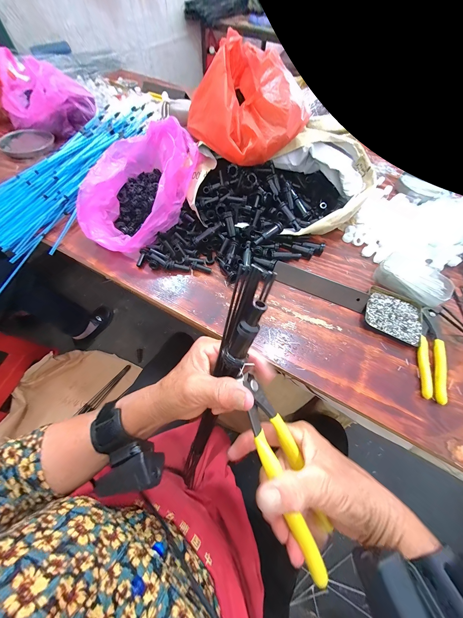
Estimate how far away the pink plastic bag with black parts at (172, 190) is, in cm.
43.1
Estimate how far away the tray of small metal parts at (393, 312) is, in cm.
38.5
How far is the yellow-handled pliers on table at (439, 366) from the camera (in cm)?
35.3
